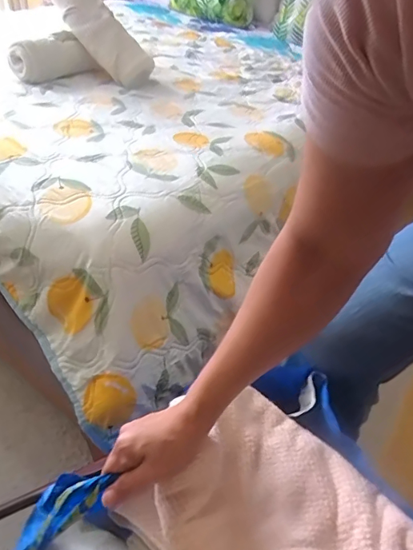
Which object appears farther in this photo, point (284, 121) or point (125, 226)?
point (284, 121)

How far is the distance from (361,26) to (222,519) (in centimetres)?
47.1

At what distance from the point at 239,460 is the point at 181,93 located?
91.3cm

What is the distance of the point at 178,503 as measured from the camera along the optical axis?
468 millimetres

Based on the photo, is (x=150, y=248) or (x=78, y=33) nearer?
(x=150, y=248)

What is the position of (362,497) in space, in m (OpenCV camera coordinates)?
(0.176, 0.251, 0.530)

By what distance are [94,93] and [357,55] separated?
0.974m

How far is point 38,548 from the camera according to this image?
0.434 metres

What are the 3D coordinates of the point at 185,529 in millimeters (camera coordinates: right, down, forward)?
(-22, 257, 465)

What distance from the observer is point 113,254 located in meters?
0.664

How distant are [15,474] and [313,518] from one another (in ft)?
1.984

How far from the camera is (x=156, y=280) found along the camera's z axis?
69.8 centimetres

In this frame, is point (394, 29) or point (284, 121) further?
point (284, 121)

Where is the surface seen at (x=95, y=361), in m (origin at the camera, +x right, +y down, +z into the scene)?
(-0.163, 0.127, 0.658)

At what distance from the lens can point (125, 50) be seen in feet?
3.562

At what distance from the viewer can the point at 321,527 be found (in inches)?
19.98

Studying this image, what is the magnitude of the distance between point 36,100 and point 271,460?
2.974 feet

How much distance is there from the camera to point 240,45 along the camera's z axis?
4.923ft

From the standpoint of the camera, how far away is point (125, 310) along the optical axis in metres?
0.665

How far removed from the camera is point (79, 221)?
67.8cm

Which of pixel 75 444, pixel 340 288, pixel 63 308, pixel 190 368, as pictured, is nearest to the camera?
pixel 340 288

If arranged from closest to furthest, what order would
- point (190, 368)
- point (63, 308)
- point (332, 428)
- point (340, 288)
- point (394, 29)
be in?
point (394, 29) < point (340, 288) < point (332, 428) < point (63, 308) < point (190, 368)

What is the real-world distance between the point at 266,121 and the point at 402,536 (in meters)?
0.846
